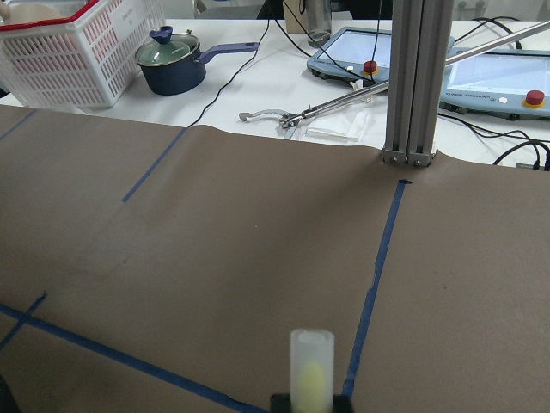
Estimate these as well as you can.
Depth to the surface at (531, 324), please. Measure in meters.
0.395 m
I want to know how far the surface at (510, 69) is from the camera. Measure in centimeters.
82.2 cm
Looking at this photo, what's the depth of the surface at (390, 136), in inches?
21.5 in
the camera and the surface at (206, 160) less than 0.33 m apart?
no
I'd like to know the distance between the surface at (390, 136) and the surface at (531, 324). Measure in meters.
0.279 m
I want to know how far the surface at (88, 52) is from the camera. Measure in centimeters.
91.5 cm
